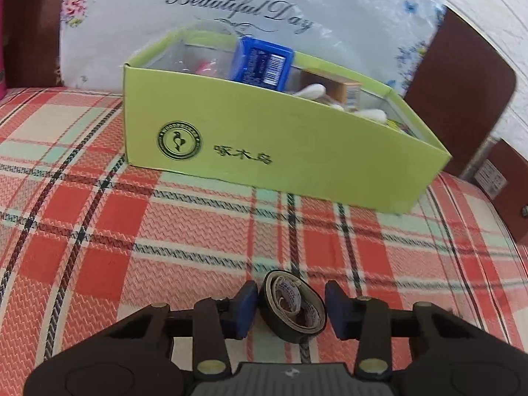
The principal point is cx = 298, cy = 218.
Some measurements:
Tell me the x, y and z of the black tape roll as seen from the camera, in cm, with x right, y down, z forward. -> (-0.2, 5.6, 13.7)
